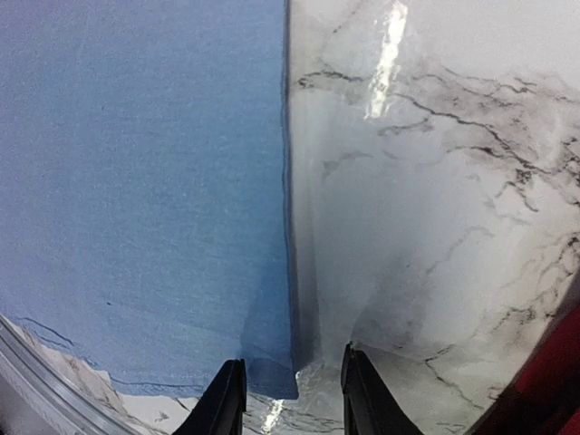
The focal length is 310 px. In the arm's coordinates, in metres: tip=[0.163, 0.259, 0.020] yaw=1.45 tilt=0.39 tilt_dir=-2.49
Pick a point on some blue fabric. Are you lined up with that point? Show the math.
Blue fabric: pixel (143, 226)
Spot straight below the gripper: (293, 357)
Offset right in the image ≈ -0.057 m
Offset up in the image ≈ 0.044 m
Image right, in the arm's axes = (cos(yaw), sin(yaw)) = (cos(1.45), sin(1.45)) = (0.121, 0.993)
Image up, in the arm's axes = (-sin(yaw), cos(yaw)) = (-0.993, 0.121)
Move = offset right · image right + offset up · image up = -0.057 · (0.121, 0.993) + 0.044 · (-0.993, 0.121) = (-0.051, -0.051) m
Goal = tip + move = (0.163, 0.259) + (-0.051, -0.051) = (0.112, 0.208) m
Distance to move = √((-0.051)² + (-0.051)²) = 0.072 m
Lined up (within 0.02 m)? 0.072 ≥ 0.02, so no
